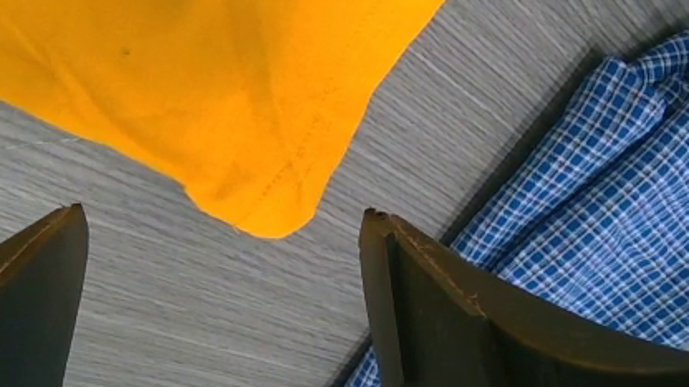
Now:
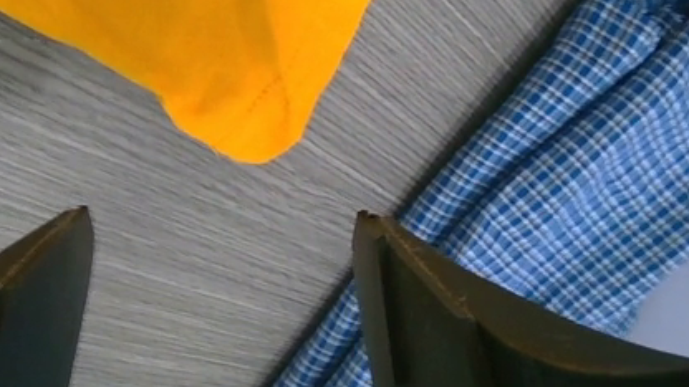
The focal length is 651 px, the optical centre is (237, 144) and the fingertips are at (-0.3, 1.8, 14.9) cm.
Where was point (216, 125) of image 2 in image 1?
[235, 207]
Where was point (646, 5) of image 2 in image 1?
[655, 75]
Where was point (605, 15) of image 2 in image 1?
[611, 88]
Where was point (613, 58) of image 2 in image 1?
[620, 129]
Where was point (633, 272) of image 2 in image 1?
[657, 333]
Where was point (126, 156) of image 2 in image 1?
[156, 233]
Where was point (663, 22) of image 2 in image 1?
[671, 91]
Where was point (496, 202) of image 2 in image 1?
[511, 266]
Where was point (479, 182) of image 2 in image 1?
[495, 246]
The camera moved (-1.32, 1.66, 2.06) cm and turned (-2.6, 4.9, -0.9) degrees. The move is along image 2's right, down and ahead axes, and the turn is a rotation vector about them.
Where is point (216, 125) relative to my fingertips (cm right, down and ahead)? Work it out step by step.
Match in image 1: (235, 207)
Lens distortion: small
Corrected for the turn = (235, 207) rotated by (2.6, -4.9, 0.9) degrees = (179, 177)
Disparity in y = 177 - 125 = 52 px
Pixels from centre = 177 - 144 = 33 px
Depth = (focal length * move down - pixels from centre * move ahead) / disparity = (651 * 1.66 - 33 * 2.06) / 52 = (1080.66 - 67.98) / 52 = 1012.68 / 52 = 19.5 cm
Right of the camera = (x - centre x) * depth / focal length = (216 - 237) * 19.5 / 651 = -0.6 cm
Down from the camera = (y - centre y) * depth / focal length = (125 - 144) * 19.5 / 651 = -0.6 cm
Offset = (right, down, depth) - fingertips = (-0.6, -0.6, 19.5) - (-0.3, 1.8, 14.9) = (-0.3, -2.4, 4.6) cm
Between the fingers? no
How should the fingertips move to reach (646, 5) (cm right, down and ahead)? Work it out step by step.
Match in image 1: (655, 75)
Lens distortion: small
Corrected for the turn = (655, 75) rotated by (2.6, -4.9, 0.9) degrees = (583, 55)
Disparity in x = 583 - 646 = -63 px
Pixels from centre = 583 - 237 = 346 px
Depth = (focal length * move right - pixels from centre * move ahead) / disparity = (651 * (-1.32) - 346 * 2.06) / (-63) = (-859.32 - 712.76) / (-63) = -1572.08 / (-63) = 25.0 cm
Right of the camera ~ 16.0 cm
Down from the camera ~ -5.4 cm
Offset = (right, down, depth) - fingertips = (16.0, -5.4, 25.0) - (-0.3, 1.8, 14.9) = (16.3, -7.2, 10.1) cm
Between the fingers? no
